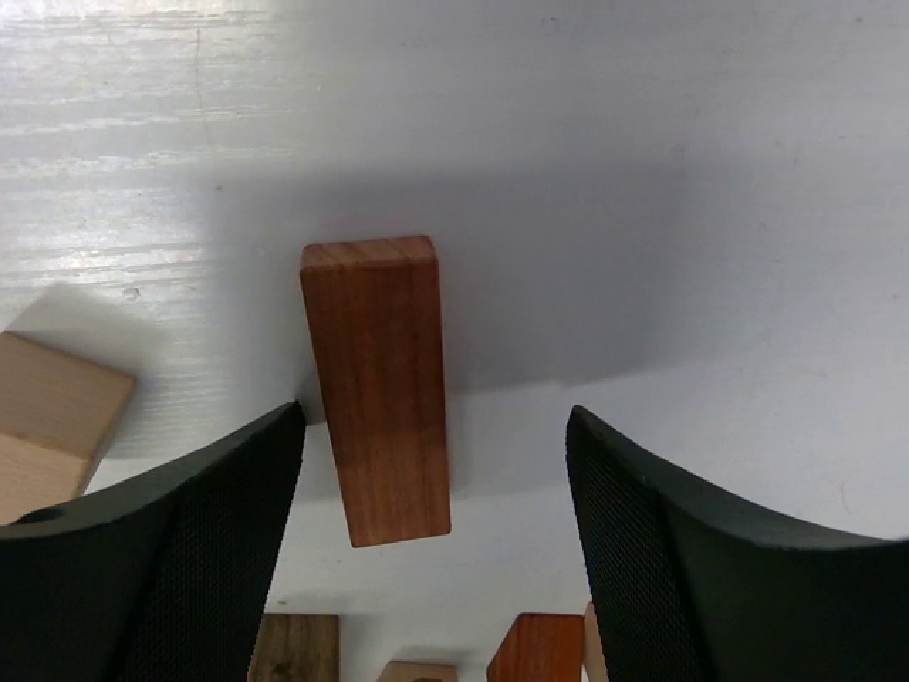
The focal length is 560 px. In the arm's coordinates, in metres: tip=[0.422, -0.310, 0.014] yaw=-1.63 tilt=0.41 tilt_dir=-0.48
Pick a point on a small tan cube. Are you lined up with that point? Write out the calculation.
Small tan cube: at (64, 401)
Spot straight below the gripper: (430, 410)
Offset right in the image ≈ -0.082 m
Offset up in the image ≈ 0.018 m
Image right, in the arm's axes = (cos(yaw), sin(yaw)) = (cos(-1.63), sin(-1.63)) = (-0.059, -0.998)
Image up, in the arm's axes = (-sin(yaw), cos(yaw)) = (0.998, -0.059)
Move = offset right × image right + offset up × image up = -0.082 × (-0.059, -0.998) + 0.018 × (0.998, -0.059) = (0.023, 0.081) m
Target = tip + move = (0.422, -0.310) + (0.023, 0.081) = (0.445, -0.229) m
Length of the move = √(0.023² + 0.081²) = 0.084 m
Lined up (within 0.02 m)? 0.084 ≥ 0.02, so no
